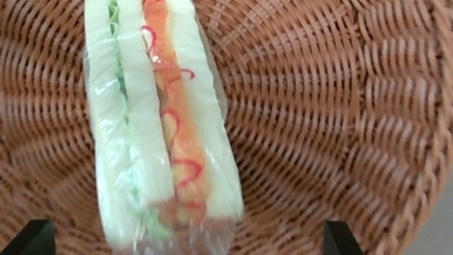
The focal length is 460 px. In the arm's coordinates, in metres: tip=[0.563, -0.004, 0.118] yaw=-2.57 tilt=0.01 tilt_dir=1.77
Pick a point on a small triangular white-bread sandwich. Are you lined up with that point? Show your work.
Small triangular white-bread sandwich: pixel (160, 113)
Spot straight below the gripper: (192, 228)
Error right in the picture ≈ -0.012 m
Error up in the picture ≈ 0.039 m
Picture right, in the arm's axes = (cos(yaw), sin(yaw)) = (cos(-2.57), sin(-2.57)) = (-0.841, -0.541)
Picture up, in the arm's axes = (-sin(yaw), cos(yaw)) = (0.541, -0.841)
Move = error right × picture right + error up × picture up = -0.012 × (-0.841, -0.541) + 0.039 × (0.541, -0.841) = (0.031, -0.026) m
Goal = tip + move = (0.563, -0.004) + (0.031, -0.026) = (0.594, -0.030) m
Distance to move = √(0.031² + (-0.026)²) = 0.040 m
Lined up (within 0.02 m)? 0.040 ≥ 0.02, so no
